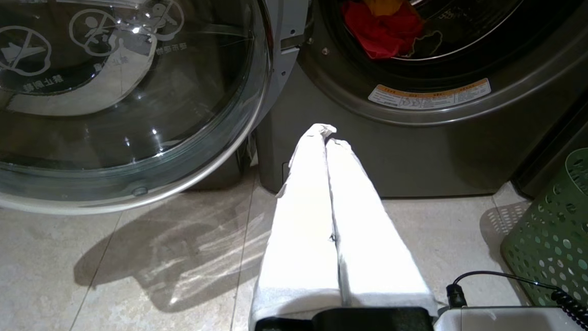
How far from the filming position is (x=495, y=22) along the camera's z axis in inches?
26.18

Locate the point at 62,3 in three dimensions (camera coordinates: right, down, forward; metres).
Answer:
(-0.238, -0.166, 0.342)

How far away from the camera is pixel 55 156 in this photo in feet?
1.412

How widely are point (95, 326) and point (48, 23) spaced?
0.611 meters

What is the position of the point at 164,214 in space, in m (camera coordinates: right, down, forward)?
(-0.330, 0.124, 0.858)

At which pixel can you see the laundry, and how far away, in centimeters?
(383, 23), 72.8 centimeters

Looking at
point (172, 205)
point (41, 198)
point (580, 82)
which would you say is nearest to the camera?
point (41, 198)

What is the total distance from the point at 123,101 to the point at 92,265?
0.526 metres

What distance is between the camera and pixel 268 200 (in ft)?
2.898

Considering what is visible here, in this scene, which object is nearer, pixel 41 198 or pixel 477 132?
pixel 41 198

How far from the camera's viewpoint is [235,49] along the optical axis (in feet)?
1.483

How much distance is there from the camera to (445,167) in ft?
2.582

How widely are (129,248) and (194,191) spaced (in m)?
0.205

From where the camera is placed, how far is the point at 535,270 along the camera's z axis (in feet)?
2.235

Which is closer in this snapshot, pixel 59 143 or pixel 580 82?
pixel 59 143

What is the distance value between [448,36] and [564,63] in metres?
0.219

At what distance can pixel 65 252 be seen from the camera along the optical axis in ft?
2.609

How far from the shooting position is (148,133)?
471 millimetres
